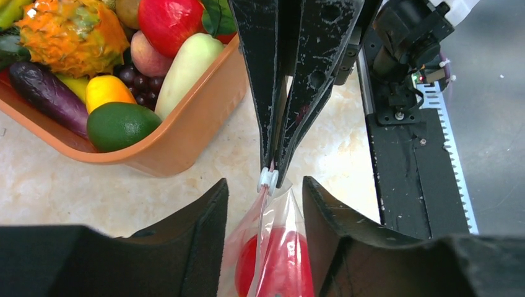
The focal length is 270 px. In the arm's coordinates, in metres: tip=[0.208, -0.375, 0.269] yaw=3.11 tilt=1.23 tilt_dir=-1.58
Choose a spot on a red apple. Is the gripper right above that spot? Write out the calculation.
Red apple: at (170, 18)
Going straight down, the gripper lands at: (267, 185)
Error right in the image ≈ -0.114 m
Error up in the image ≈ 0.206 m
Image right, in the arm's axes = (cos(yaw), sin(yaw)) = (cos(3.11), sin(3.11)) = (-1.000, 0.032)
Image up, in the arm's axes = (-sin(yaw), cos(yaw)) = (-0.032, -1.000)
Move = error right × image right + error up × image up = -0.114 × (-1.000, 0.032) + 0.206 × (-0.032, -1.000) = (0.107, -0.210) m
Target = tip + move = (0.208, -0.375) + (0.107, -0.210) = (0.315, -0.585) m
Length of the move = √(0.107² + (-0.210)²) = 0.236 m
Lined up (within 0.02 m)? 0.236 ≥ 0.02, so no
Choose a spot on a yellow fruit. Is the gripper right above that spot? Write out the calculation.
Yellow fruit: at (106, 90)
Going straight down, the gripper lands at: (267, 185)
Error right in the image ≈ -0.208 m
Error up in the image ≈ 0.150 m
Image right, in the arm's axes = (cos(yaw), sin(yaw)) = (cos(3.11), sin(3.11)) = (-1.000, 0.032)
Image up, in the arm's axes = (-sin(yaw), cos(yaw)) = (-0.032, -1.000)
Move = error right × image right + error up × image up = -0.208 × (-1.000, 0.032) + 0.150 × (-0.032, -1.000) = (0.203, -0.157) m
Target = tip + move = (0.208, -0.375) + (0.203, -0.157) = (0.411, -0.532) m
Length of the move = √(0.203² + (-0.157)²) = 0.257 m
Lined up (within 0.02 m)? 0.257 ≥ 0.02, so no
